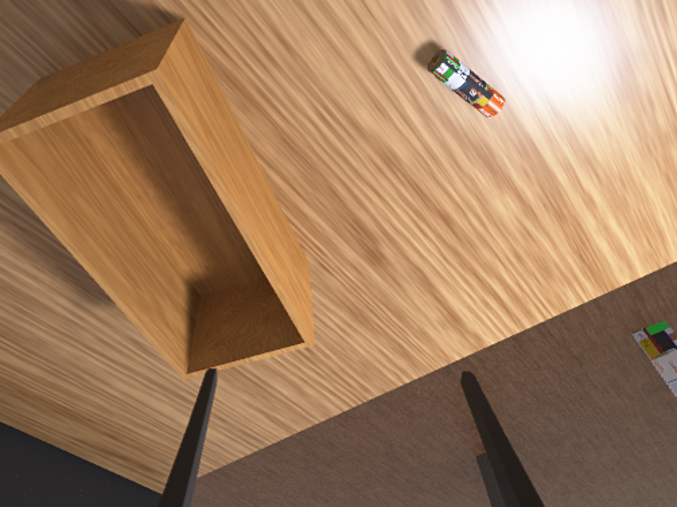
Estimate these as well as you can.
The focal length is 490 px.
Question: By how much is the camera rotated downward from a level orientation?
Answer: 48 degrees

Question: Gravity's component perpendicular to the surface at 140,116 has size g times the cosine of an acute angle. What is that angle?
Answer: 0 degrees

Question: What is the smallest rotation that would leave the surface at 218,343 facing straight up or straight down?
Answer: 90 degrees

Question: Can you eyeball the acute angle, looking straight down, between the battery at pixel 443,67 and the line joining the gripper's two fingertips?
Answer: 36 degrees

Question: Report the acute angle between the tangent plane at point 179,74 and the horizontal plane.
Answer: 90 degrees

